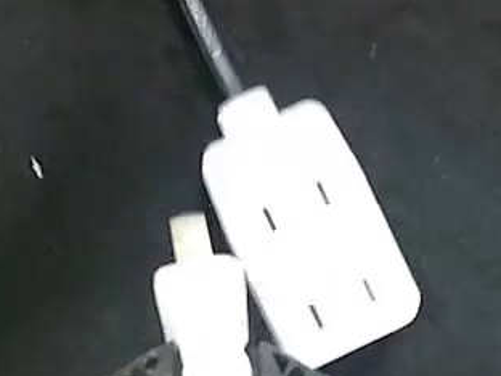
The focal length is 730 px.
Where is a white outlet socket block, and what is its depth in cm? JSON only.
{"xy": [333, 285], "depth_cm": 14.7}
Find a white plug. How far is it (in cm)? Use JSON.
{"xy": [198, 290], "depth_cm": 12.6}
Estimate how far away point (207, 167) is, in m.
0.149
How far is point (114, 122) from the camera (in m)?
0.159
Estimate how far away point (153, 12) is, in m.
0.158
